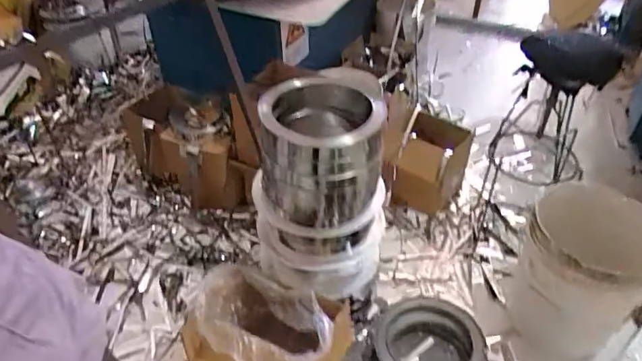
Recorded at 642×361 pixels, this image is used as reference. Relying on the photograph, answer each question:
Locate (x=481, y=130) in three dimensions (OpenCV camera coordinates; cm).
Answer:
(72.4, -22.3, 220.4)

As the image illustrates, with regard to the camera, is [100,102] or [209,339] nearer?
[209,339]

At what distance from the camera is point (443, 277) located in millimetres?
1619

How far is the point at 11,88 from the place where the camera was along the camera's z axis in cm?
150.9

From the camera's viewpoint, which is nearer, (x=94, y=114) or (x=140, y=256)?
(x=140, y=256)

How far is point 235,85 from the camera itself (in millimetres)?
1309

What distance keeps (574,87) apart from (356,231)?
1342 mm

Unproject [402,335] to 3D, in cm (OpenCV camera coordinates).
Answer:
(20.9, 39.4, 124.7)

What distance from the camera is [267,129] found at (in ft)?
3.019

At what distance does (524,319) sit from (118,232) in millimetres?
1393

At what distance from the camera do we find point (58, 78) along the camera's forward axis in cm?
223.7

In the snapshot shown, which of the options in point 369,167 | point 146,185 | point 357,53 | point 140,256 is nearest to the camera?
point 369,167

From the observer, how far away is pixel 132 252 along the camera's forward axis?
5.543ft

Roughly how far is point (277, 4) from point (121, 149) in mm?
1049

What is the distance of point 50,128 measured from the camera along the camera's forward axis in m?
2.171

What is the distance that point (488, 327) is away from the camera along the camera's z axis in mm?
1521

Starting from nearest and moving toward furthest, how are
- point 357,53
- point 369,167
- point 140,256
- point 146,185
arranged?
point 369,167, point 140,256, point 146,185, point 357,53

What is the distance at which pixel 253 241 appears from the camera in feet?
5.658

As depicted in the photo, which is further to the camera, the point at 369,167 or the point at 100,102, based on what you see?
the point at 100,102

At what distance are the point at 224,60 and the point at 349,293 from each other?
0.681 meters

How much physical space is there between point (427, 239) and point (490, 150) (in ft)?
2.268

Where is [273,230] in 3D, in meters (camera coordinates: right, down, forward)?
(-0.105, 0.111, 1.083)

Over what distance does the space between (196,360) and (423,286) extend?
845mm
